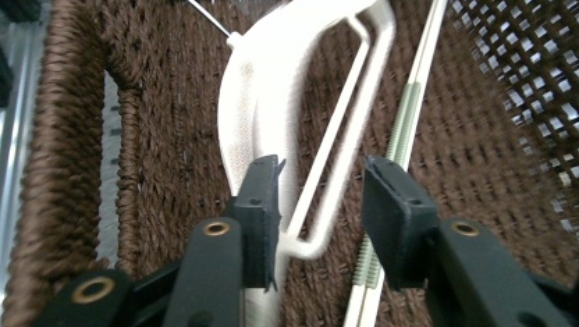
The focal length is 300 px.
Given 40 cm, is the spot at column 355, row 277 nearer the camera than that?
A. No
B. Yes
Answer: B. Yes
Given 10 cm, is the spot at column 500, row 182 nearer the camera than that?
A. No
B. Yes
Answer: A. No
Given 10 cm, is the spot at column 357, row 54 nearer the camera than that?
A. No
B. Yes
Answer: A. No
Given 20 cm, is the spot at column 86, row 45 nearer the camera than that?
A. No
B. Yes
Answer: B. Yes
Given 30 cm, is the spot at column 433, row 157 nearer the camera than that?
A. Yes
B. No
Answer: A. Yes
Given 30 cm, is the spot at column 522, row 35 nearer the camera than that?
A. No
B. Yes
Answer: B. Yes
